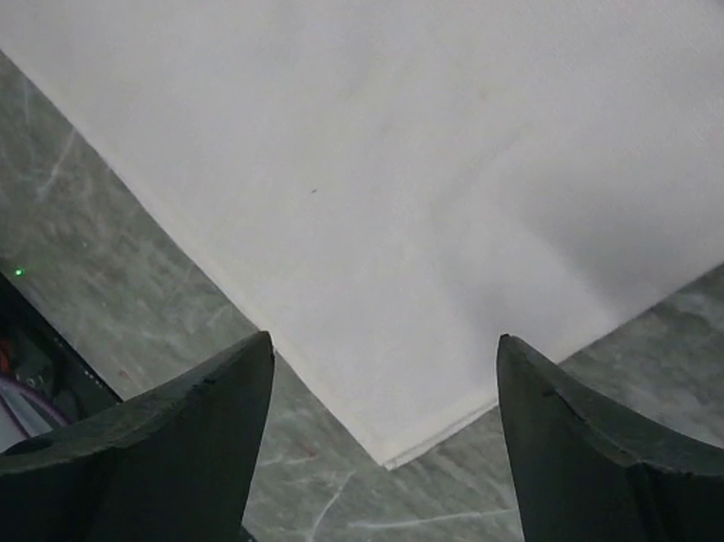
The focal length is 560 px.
<question>What distance separates the spot at pixel [119, 113] from the camera? Measure in metres. Digits only.</question>
<answer>0.301</answer>
<question>What distance separates the spot at pixel [696, 344] from the camera? Measure in metres. Digits only.</question>
<answer>0.180</answer>
<question>What distance separates the spot at pixel [40, 150] from the camera? Measure in metres. Digits only.</question>
<answer>0.362</answer>
<question>What distance separates the spot at pixel [464, 463] from the camera? Measure in metres. Digits only.</question>
<answer>0.263</answer>
<question>What distance separates the spot at pixel [626, 181] from the camera? Measure in metres. Digits only.</question>
<answer>0.173</answer>
